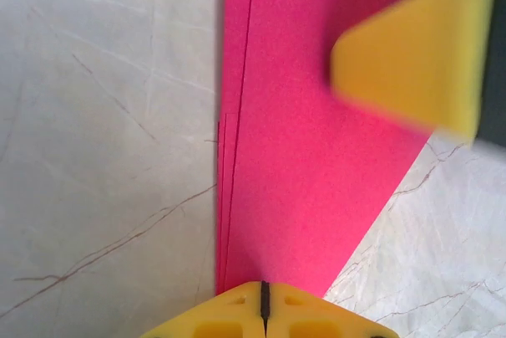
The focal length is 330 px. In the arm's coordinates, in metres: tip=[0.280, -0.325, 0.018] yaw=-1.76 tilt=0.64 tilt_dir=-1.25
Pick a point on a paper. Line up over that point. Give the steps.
Paper: at (309, 161)
Where the gripper would land: (259, 297)
Offset right in the picture ≈ 0.016 m
Offset up in the picture ≈ 0.039 m
Picture right, in the arm's axes = (cos(yaw), sin(yaw)) = (cos(-1.76), sin(-1.76)) = (-0.188, -0.982)
Picture up, in the arm's axes = (-sin(yaw), cos(yaw)) = (0.982, -0.188)
Move = offset right * picture right + offset up * picture up = 0.016 * (-0.188, -0.982) + 0.039 * (0.982, -0.188) = (0.035, -0.023) m
New position = tip + move = (0.280, -0.325) + (0.035, -0.023) = (0.315, -0.348) m
Distance to move = sqrt(0.035^2 + (-0.023)^2) = 0.042 m
Lined up already (within 0.02 m)? 0.042 >= 0.02, so no
